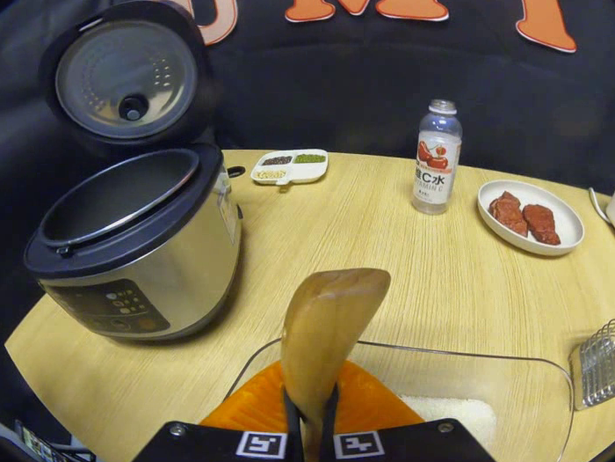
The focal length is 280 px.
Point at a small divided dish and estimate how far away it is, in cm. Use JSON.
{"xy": [282, 172], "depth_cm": 57.0}
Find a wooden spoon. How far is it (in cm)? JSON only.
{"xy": [336, 298], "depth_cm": 8.9}
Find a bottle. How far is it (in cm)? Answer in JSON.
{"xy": [442, 131], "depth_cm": 33.6}
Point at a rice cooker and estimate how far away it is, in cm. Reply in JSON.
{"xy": [133, 247], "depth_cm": 16.9}
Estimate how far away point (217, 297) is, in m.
0.254
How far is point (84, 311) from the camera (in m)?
0.184
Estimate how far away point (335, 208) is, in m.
0.470
